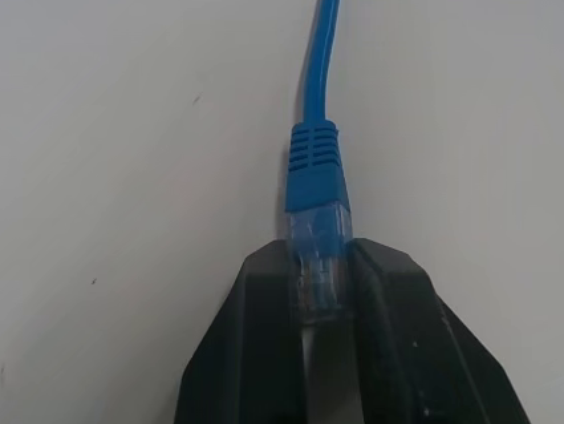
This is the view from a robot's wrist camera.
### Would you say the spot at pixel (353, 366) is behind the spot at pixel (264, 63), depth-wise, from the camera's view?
No.

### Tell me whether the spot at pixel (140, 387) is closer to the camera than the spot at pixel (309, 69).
Yes.

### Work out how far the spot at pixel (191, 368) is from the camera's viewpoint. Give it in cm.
6.8

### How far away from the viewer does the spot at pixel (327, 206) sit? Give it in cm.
9.7

